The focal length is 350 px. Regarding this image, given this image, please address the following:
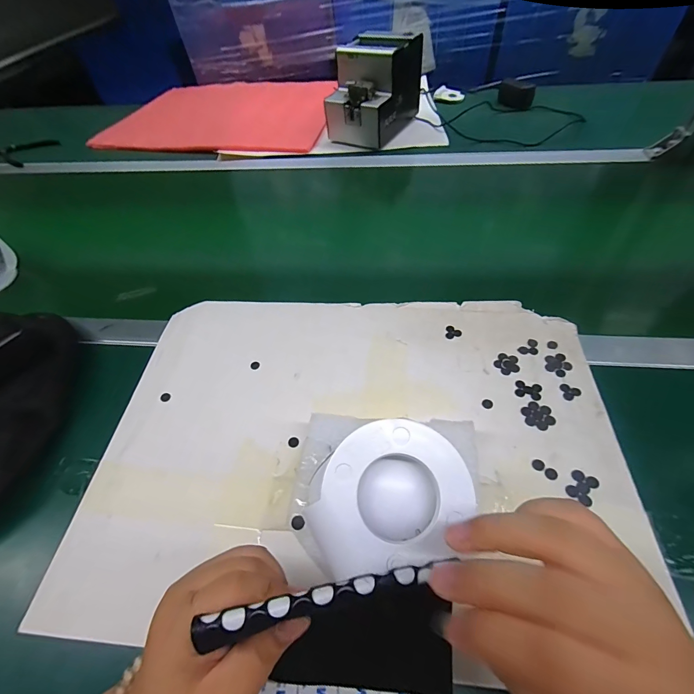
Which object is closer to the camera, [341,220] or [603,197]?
[603,197]

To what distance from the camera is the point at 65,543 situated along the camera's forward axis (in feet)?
1.01

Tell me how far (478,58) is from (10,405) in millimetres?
1201

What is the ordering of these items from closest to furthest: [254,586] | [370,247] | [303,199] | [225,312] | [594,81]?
1. [254,586]
2. [225,312]
3. [594,81]
4. [303,199]
5. [370,247]

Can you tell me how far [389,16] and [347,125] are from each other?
42.7 cm

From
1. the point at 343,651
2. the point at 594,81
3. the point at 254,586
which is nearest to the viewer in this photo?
the point at 254,586

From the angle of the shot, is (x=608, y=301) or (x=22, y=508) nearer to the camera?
(x=22, y=508)

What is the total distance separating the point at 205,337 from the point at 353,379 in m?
0.19

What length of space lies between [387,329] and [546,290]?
37.75 inches

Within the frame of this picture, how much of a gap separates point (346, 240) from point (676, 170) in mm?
948

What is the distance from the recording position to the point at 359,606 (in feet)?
0.69

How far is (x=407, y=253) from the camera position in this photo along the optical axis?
53.72 inches

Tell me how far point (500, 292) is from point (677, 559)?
3.589ft

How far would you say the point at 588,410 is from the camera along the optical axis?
1.128 ft

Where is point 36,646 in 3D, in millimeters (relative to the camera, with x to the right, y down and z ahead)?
(-242, 233, 273)

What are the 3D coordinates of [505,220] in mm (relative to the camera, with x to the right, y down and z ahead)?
(527, -420, 1165)

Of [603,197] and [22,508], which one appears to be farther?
[603,197]

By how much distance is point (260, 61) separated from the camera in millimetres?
953

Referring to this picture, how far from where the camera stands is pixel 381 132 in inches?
27.14

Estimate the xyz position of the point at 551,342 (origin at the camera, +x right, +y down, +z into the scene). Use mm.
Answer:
(228, -5, 391)

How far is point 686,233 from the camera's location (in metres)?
0.67

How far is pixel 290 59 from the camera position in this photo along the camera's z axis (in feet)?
3.10

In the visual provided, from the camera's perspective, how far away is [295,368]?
40.2 cm
